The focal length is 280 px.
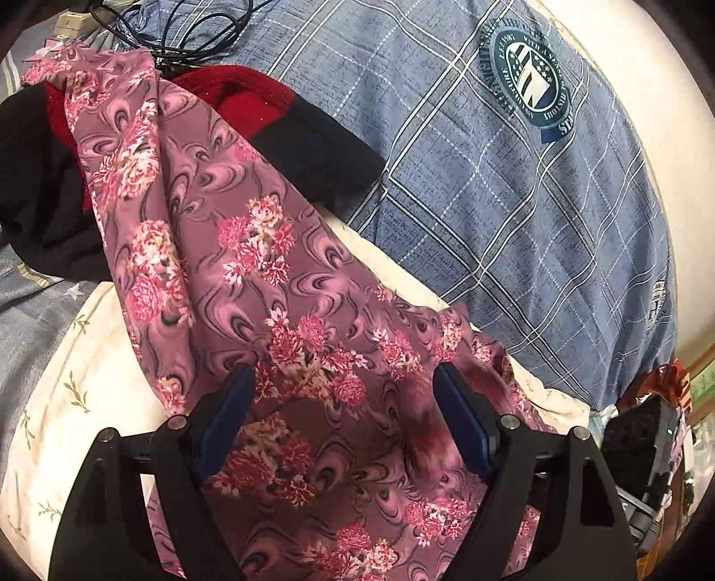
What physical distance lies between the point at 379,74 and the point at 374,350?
10.41 inches

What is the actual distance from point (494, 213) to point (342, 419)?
0.852 ft

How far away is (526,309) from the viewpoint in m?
0.311

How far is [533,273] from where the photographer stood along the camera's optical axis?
0.292 metres

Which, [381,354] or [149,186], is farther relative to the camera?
[381,354]

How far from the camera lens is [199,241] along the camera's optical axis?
131 millimetres

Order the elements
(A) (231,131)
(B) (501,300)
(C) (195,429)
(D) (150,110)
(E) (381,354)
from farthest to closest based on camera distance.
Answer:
(B) (501,300) > (E) (381,354) > (A) (231,131) > (D) (150,110) > (C) (195,429)

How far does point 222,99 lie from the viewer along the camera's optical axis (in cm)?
16.2

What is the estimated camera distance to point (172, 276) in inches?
4.36

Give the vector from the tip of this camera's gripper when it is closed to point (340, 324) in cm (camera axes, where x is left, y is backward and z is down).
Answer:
(0.7, -6.0, -1.4)

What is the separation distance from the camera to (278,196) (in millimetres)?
172

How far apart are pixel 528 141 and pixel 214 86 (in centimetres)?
33.3

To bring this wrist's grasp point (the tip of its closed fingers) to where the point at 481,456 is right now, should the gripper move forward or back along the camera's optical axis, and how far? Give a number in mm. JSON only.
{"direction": "back", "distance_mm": 66}

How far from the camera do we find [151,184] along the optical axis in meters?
0.105

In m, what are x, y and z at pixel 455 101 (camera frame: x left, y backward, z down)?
(-0.112, -0.222, -0.204)

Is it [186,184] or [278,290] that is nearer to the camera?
[186,184]

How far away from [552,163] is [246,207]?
0.347 m

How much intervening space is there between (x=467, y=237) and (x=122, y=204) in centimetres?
30.2

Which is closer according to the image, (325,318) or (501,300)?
(325,318)

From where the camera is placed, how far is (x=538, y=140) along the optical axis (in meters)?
0.234

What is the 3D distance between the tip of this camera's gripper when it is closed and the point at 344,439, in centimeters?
5.5

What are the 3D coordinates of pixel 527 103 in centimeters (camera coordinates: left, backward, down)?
(-21.4, -21.7, -23.1)

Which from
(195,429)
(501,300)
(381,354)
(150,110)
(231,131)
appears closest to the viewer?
(195,429)

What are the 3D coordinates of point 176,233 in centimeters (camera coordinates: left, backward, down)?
(9.2, -12.1, -3.2)

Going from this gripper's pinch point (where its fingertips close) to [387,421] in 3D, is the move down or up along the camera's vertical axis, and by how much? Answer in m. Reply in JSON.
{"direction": "down", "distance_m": 0.053}

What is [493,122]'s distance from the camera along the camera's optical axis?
22.9 centimetres
